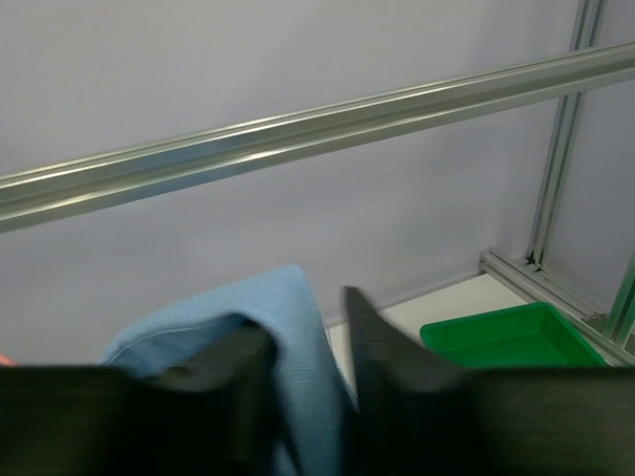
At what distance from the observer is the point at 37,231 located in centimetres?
55.9

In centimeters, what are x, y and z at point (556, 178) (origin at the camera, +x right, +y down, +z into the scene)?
(49.4, -12.2, 83.2)

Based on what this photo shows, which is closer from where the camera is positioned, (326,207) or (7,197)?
(7,197)

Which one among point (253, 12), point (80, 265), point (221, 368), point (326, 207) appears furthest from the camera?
point (326, 207)

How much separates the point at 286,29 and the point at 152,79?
184 millimetres

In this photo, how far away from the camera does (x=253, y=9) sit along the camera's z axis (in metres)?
0.520

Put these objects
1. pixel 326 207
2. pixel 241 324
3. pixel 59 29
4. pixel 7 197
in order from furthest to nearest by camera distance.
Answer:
pixel 326 207 → pixel 59 29 → pixel 7 197 → pixel 241 324

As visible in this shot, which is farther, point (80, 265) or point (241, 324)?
point (80, 265)

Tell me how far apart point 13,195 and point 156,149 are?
0.297ft

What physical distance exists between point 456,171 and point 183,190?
48.9cm

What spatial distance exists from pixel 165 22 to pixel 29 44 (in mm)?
148

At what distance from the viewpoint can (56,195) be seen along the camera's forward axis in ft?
0.870

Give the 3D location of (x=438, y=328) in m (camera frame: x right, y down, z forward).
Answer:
(0.210, 0.158, 0.704)

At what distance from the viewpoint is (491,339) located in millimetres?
730

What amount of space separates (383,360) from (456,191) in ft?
2.498

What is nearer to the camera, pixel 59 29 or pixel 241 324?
pixel 241 324

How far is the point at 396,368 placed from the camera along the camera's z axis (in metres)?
0.076

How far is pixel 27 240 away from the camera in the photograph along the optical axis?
0.560 metres

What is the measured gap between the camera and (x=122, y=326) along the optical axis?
2.220ft

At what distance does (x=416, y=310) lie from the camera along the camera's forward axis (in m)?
0.827

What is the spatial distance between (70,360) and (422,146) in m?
0.696

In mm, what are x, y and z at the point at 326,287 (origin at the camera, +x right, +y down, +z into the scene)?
(19, 97, 794)

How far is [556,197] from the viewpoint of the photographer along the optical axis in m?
0.853
